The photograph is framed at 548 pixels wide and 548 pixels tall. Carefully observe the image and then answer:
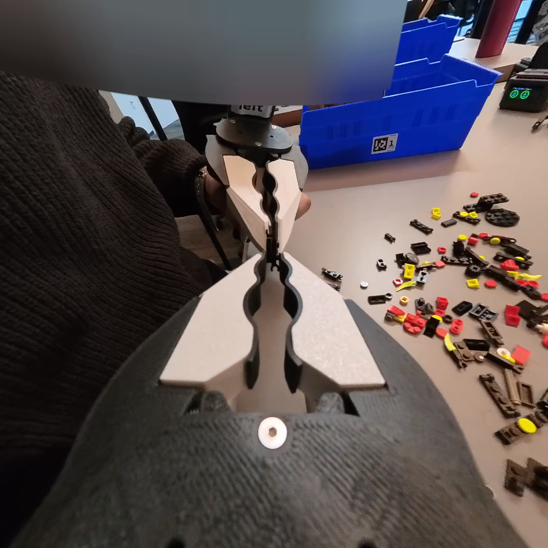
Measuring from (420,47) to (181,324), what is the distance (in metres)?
0.863

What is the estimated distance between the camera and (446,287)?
236mm

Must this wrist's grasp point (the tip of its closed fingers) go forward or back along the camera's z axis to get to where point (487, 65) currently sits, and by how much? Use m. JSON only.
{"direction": "forward", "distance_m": 0.447}

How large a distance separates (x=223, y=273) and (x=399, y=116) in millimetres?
379

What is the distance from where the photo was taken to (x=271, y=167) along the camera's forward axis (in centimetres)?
19.7

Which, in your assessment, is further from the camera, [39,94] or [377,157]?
[377,157]

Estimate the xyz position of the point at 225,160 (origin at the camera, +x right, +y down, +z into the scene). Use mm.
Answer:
(-40, -94, 190)

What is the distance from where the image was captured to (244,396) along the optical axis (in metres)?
0.203

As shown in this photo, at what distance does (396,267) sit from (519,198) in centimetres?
20.5

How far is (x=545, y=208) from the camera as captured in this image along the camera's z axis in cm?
28.1

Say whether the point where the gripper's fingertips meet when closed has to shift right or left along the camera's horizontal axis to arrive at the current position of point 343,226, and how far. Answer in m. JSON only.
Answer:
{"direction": "right", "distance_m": 0.100}

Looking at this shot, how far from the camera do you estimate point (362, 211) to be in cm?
34.6

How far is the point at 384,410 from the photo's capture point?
0.189 ft

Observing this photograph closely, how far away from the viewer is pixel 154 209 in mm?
242

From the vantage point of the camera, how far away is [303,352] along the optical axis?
0.237ft

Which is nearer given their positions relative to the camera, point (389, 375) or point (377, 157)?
point (389, 375)

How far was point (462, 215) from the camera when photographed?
29.1cm

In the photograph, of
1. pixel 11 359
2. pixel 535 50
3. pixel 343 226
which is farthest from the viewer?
pixel 535 50

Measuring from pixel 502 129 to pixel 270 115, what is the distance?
48.1cm

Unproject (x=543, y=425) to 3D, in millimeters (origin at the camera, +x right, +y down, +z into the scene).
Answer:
(181, 101, 154)

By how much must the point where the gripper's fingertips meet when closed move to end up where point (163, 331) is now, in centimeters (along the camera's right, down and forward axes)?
(-3.8, 3.4, -7.4)

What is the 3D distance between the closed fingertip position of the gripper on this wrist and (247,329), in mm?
81

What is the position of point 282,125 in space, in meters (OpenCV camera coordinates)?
(0.024, -0.429, 0.666)

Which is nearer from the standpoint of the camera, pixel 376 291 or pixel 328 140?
pixel 376 291

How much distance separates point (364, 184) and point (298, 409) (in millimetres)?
360

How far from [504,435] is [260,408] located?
6.69 inches

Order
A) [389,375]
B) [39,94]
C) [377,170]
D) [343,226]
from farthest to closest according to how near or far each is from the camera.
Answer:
[377,170]
[343,226]
[39,94]
[389,375]
